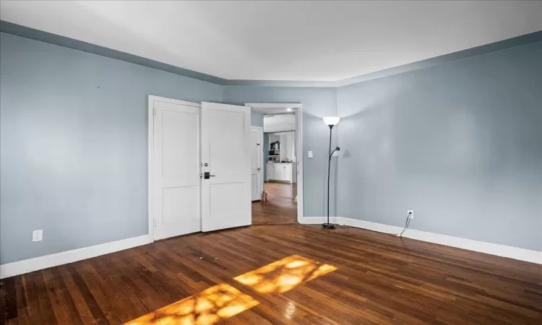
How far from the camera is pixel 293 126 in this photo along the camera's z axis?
1204 cm

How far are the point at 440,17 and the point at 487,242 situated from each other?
9.17ft

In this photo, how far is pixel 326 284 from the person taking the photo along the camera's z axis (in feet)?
8.39

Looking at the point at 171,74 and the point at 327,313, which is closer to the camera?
the point at 327,313

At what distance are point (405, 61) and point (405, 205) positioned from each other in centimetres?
214

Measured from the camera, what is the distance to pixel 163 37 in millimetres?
3012

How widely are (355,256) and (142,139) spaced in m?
3.31

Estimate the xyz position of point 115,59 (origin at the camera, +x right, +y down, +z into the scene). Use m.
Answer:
(-2.08, -1.39, 3.60)

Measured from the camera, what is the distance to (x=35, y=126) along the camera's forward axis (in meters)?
2.96

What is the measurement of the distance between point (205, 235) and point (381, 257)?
2.61m

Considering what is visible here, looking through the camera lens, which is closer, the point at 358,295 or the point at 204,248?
the point at 358,295

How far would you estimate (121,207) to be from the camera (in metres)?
3.61

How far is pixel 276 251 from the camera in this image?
349cm

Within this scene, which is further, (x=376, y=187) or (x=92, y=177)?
(x=376, y=187)

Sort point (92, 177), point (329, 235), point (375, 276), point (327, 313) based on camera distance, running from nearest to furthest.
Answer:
point (327, 313) → point (375, 276) → point (92, 177) → point (329, 235)

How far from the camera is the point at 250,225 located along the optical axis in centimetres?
485

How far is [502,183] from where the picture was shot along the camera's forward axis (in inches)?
131

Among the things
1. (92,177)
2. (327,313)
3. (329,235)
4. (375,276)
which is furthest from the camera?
(329,235)

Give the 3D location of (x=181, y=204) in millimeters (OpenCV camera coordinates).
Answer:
(-1412, 658, 4230)

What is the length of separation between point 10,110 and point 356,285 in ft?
13.0

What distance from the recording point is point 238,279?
2.70 metres

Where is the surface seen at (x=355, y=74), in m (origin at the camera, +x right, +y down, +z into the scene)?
(1.40, -1.44, 4.40)

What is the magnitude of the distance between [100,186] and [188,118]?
63.3 inches
